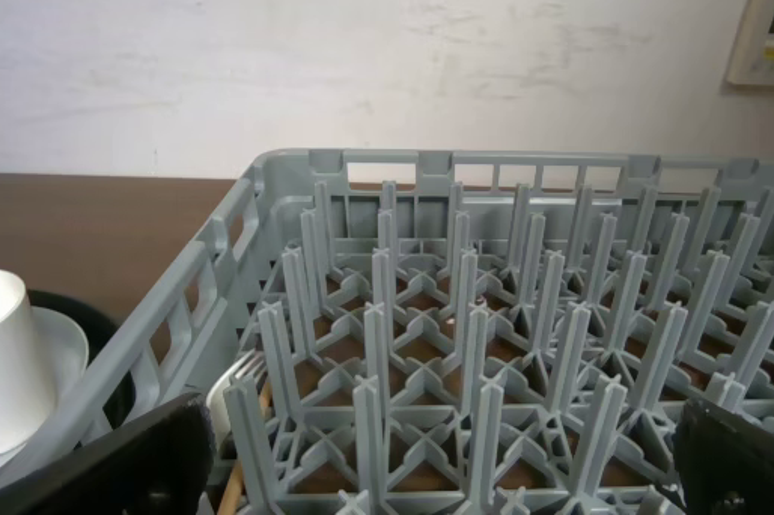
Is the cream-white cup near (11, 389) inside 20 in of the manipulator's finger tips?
Yes
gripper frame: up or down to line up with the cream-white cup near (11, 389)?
Down
